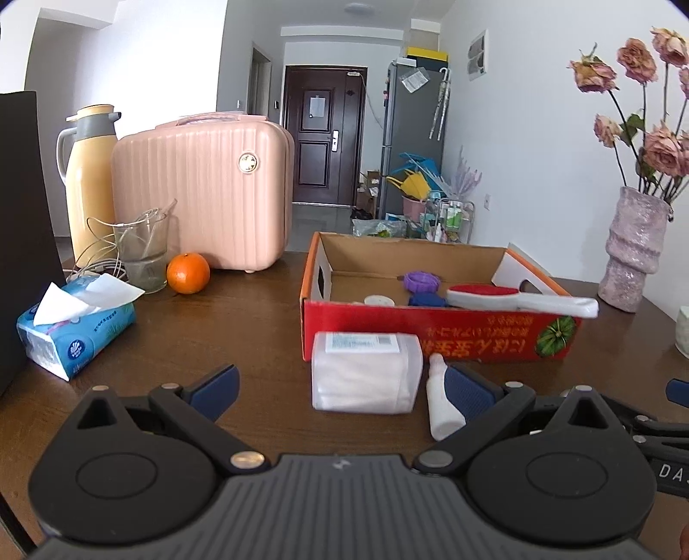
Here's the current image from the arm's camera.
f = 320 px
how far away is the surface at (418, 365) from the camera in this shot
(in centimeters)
23.1 cm

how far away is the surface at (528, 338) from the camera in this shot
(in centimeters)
30.7 cm

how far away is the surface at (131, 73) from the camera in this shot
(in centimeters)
197.7 cm

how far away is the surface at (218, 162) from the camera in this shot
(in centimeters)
40.6 cm

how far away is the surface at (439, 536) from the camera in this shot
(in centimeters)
3.8 cm

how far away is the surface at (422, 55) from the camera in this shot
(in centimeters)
243.4 cm

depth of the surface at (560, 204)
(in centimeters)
100.4 cm

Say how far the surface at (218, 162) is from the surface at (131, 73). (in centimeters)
295.5 cm

